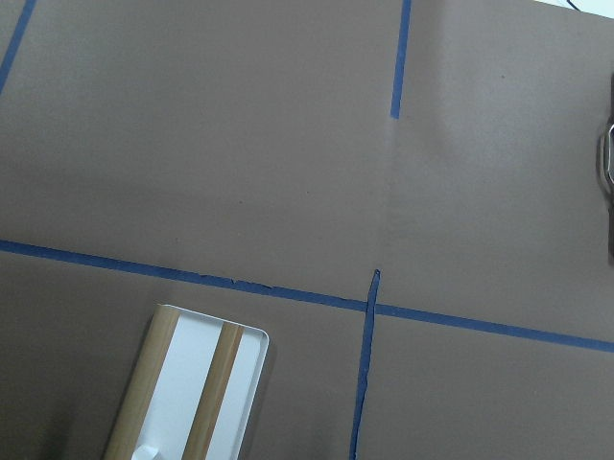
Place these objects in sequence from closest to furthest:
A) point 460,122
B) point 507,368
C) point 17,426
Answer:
point 17,426 < point 507,368 < point 460,122

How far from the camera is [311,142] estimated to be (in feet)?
1.53

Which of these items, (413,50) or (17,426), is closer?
(17,426)

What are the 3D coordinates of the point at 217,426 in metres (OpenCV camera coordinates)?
(-0.079, 0.171, 0.392)

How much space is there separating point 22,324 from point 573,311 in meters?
0.53

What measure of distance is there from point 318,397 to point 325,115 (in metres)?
0.28

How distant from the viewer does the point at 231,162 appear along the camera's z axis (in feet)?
1.48

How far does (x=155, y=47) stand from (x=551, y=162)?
1.464 ft

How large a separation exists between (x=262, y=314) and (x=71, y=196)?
0.21 metres

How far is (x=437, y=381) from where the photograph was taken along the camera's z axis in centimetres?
42.3

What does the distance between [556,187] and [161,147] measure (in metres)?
0.42

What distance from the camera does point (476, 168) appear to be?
0.48 meters

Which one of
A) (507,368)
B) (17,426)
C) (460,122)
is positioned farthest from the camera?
(460,122)

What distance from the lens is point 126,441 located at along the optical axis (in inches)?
15.02

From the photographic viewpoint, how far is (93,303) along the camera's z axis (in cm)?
40.6

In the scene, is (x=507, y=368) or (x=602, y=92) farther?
(x=602, y=92)

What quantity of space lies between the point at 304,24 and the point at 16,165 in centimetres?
33.1

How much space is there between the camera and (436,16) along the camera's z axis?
0.52m

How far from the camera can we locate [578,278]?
0.46m

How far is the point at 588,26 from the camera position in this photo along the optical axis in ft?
1.78

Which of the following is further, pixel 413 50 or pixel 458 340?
pixel 413 50

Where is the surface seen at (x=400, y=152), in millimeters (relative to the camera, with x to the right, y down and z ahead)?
(99, -85, 475)

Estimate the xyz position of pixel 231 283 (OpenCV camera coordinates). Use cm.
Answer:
(-7.2, 4.8, 42.4)
